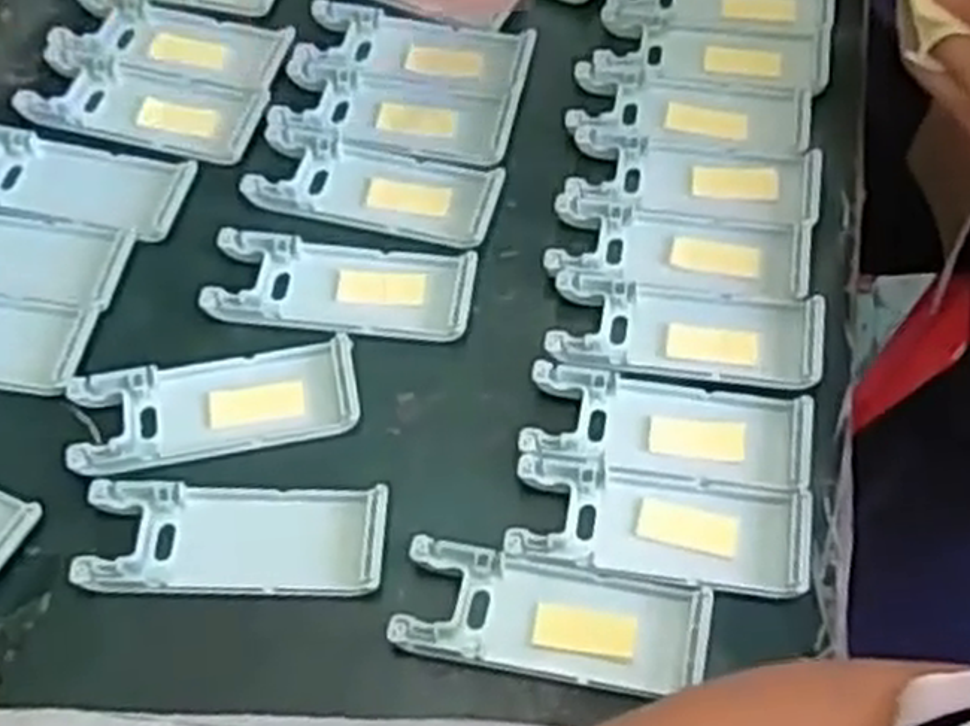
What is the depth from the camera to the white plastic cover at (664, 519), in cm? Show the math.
Edge pixels: (520, 479), (812, 519)
True size parallel to the image plane: about 10.5 cm
Apparent size = sqrt((812 - 520)^2 + (519 - 479)^2) = 295 px
Focal length: about 1170 px
Depth = focal length * true size / apparent size = 1170 * 10.5 / 295 = 41.6 cm
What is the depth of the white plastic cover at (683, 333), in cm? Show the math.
Edge pixels: (546, 335), (824, 347)
True size parallel to the image plane: about 10.9 cm
Apparent size = sqrt((824 - 546)^2 + (347 - 335)^2) = 278 px
Depth = focal length * true size / apparent size = 1170 * 10.9 / 278 = 45.9 cm
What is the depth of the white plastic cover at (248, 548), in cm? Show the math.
Edge pixels: (70, 562), (381, 566)
True size parallel to the image plane: about 11.0 cm
Apparent size = sqrt((381 - 70)^2 + (566 - 562)^2) = 311 px
Depth = focal length * true size / apparent size = 1170 * 11.0 / 311 = 41.4 cm
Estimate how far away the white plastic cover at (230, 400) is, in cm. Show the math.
Edge pixels: (67, 449), (360, 405)
True size parallel to the image plane: about 11.1 cm
Apparent size = sqrt((360 - 67)^2 + (449 - 405)^2) = 296 px
Depth = focal length * true size / apparent size = 1170 * 11.1 / 296 = 43.9 cm
